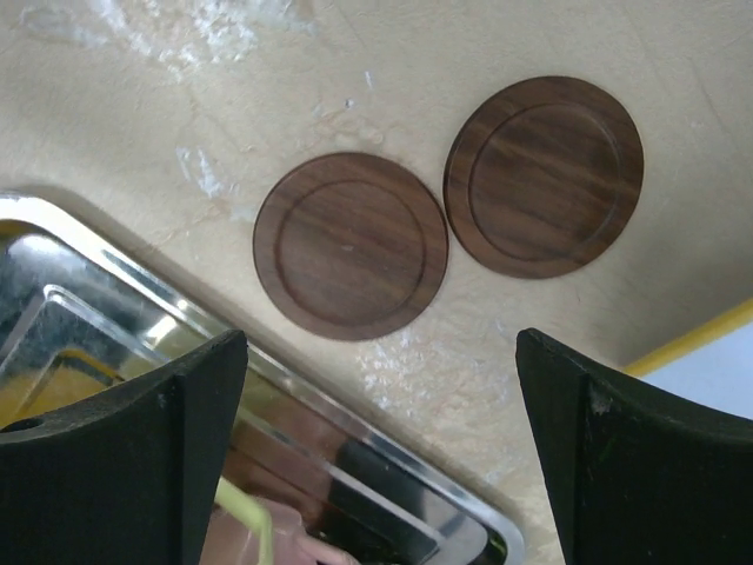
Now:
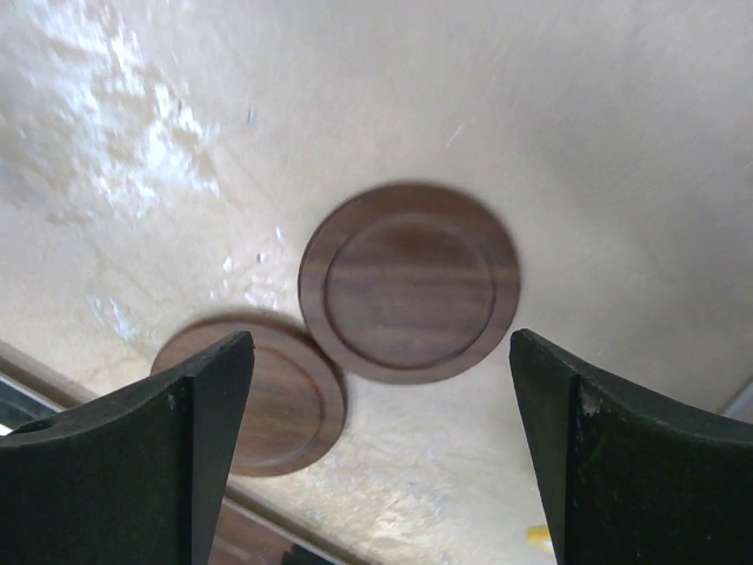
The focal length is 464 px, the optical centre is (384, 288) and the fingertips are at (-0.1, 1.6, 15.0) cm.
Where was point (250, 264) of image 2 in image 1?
[338, 111]
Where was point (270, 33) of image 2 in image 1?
out of view
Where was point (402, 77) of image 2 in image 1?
out of view
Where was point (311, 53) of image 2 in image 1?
out of view
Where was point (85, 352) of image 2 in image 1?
[167, 211]
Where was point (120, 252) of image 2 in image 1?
[214, 98]
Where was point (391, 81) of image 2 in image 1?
out of view
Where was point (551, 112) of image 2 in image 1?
out of view
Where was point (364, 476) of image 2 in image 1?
[432, 352]
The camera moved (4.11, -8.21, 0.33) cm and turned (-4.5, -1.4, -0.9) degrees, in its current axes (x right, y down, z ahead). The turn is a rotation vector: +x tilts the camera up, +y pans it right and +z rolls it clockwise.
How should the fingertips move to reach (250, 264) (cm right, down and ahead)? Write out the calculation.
Match in image 1: (338, 111)
Lens distortion: small
With the camera's turn undone = (338, 111) rotated by (4.5, 1.4, 0.9) degrees = (351, 68)
Parallax in y = 68 − 264 = -196 px
Pixels from centre = 68 − 288 = -220 px
Depth = (focal length × move down − pixels from centre × move ahead) ÷ parallax = (464 × (-8.21) − (-220) × 0.33) ÷ (-196) = (-3809.44 − (-72.6)) ÷ (-196) = -3736.84 ÷ (-196) = 19.1 cm
Right of the camera = (x − centre x) × depth ÷ focal length = (250 − 384) × 19.1 ÷ 464 = -5.5 cm
Down from the camera = (y − centre y) × depth ÷ focal length = (264 − 288) × 19.1 ÷ 464 = -1.0 cm
Offset = (right, down, depth) − fingertips = (-5.5, -1.0, 19.1) − (-0.1, 1.6, 15.0) = (-5.4, -2.6, 4.1) cm
Between the fingers? no
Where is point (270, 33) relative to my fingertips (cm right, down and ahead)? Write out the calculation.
Match in image 1: out of view, so can't triangulate
Depth ≈ 15.4 cm
Right of the camera = (x − centre x) × depth ÷ focal length = (270 − 384) × 15.4 ÷ 464 = -3.8 cm
Down from the camera = (y − centre y) × depth ÷ focal length = (33 − 288) × 15.4 ÷ 464 = -8.5 cm
Offset = (right, down, depth) − fingertips = (-3.8, -8.5, 15.4) − (-0.1, 1.6, 15.0) = (-3.7, -10.1, 0.4) cm
Between the fingers? no
